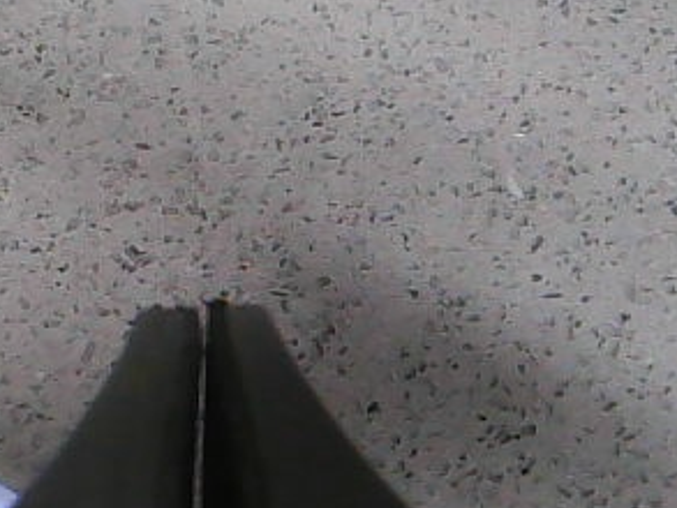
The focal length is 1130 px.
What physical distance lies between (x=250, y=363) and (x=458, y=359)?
13.8cm

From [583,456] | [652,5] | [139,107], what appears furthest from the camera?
[652,5]

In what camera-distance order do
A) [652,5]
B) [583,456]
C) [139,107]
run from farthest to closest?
[652,5], [139,107], [583,456]

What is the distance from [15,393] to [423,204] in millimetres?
93

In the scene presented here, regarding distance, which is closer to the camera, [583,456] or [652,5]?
[583,456]

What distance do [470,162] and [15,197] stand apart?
3.90 inches

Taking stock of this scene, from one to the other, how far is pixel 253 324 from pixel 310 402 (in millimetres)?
18

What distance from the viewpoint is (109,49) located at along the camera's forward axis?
0.842ft

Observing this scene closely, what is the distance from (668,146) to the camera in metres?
0.259

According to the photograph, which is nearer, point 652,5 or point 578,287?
point 578,287

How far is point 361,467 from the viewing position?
8.7 centimetres

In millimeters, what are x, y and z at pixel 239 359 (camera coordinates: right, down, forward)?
(-9, 9, 101)

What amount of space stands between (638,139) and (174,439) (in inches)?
7.57

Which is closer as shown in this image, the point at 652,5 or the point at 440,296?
the point at 440,296

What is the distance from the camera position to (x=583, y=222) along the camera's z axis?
0.817 ft

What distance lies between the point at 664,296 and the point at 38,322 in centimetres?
12.7

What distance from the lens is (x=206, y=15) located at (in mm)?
263

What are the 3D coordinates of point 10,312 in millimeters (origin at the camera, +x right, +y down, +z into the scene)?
(-66, 12, 228)

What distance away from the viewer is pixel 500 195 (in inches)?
9.85

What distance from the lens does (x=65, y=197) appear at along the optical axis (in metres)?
0.240

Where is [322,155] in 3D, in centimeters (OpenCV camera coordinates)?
(-0.3, -2.1, 25.0)

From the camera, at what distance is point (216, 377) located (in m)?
0.099

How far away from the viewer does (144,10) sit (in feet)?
0.859
